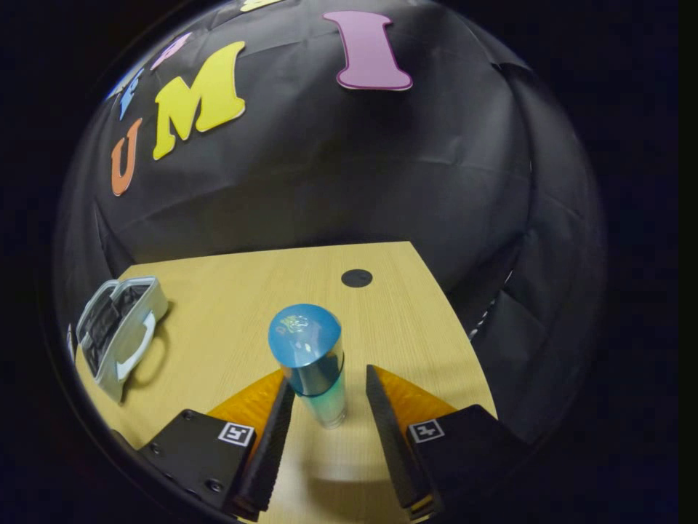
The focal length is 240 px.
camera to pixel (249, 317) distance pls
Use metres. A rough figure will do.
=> 0.36
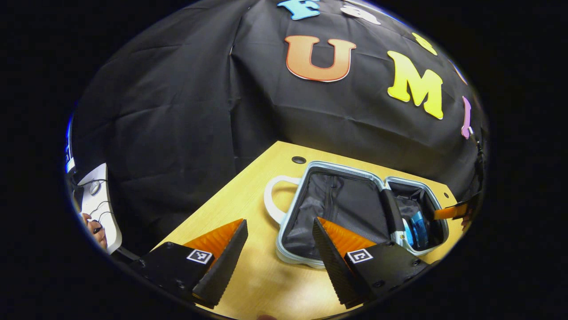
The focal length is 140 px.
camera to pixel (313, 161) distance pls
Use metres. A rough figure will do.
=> 0.36
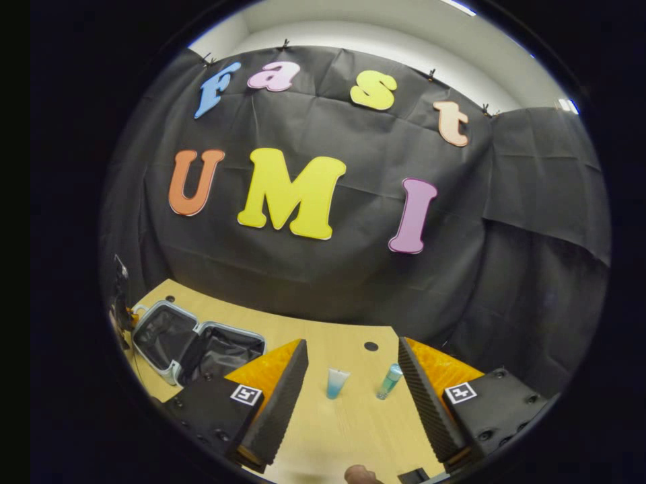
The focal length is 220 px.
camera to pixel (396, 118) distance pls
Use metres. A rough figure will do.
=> 0.70
